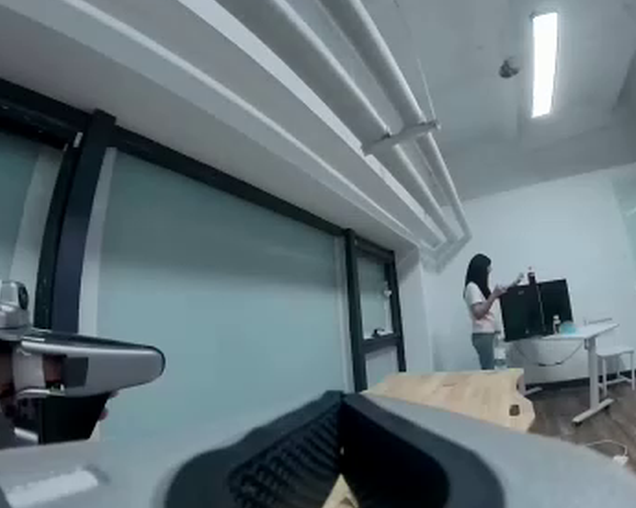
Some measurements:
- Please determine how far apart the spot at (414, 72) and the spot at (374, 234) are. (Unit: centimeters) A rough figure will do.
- The distance is about 166 cm.
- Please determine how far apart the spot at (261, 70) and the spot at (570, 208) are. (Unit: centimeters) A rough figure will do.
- The distance is about 371 cm.
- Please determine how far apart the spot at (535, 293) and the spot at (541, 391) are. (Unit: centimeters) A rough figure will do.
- The distance is about 151 cm.
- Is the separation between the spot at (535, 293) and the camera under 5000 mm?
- Yes.
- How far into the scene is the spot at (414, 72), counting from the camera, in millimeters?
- 2315 mm, roughly.
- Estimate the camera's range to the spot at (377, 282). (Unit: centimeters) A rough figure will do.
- Its depth is about 261 cm.
